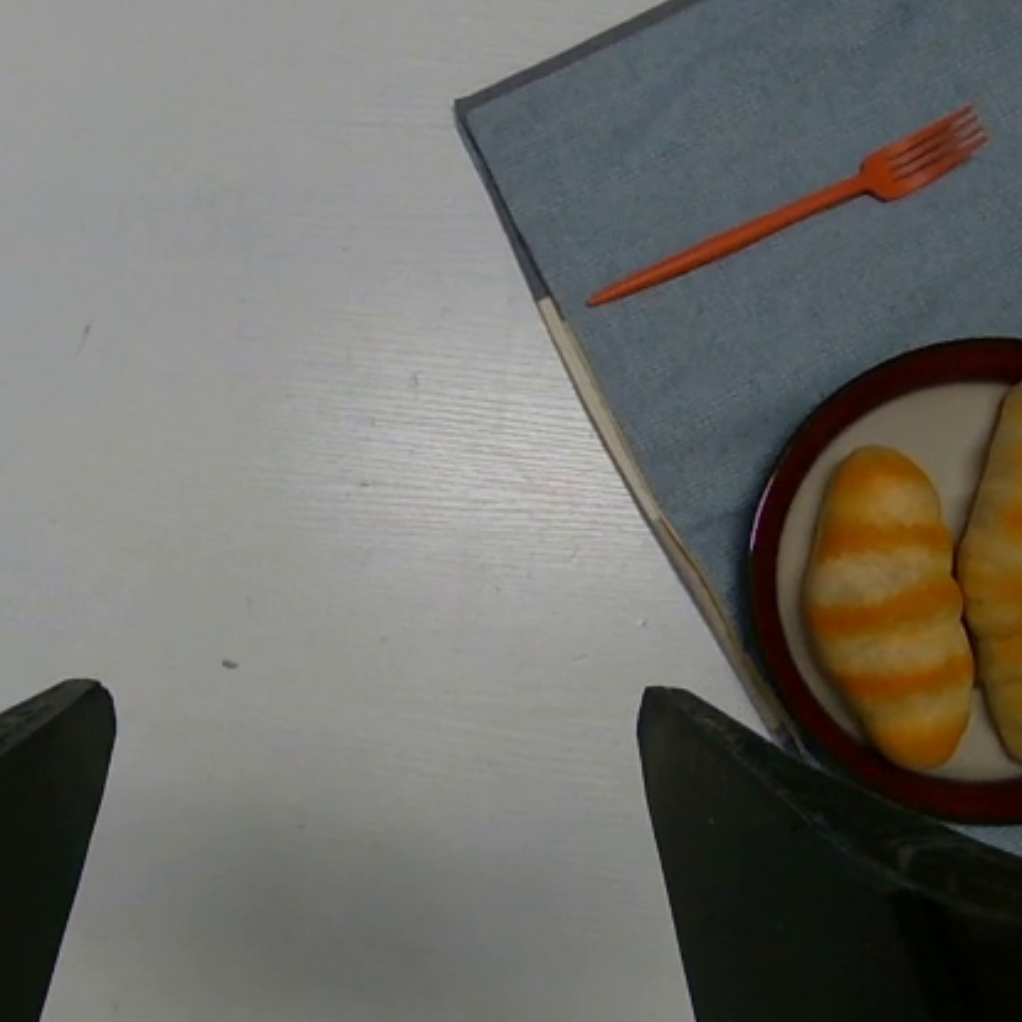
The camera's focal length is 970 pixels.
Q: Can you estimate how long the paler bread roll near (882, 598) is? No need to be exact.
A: 13 cm
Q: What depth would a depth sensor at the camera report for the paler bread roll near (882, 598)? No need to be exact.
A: 38 cm
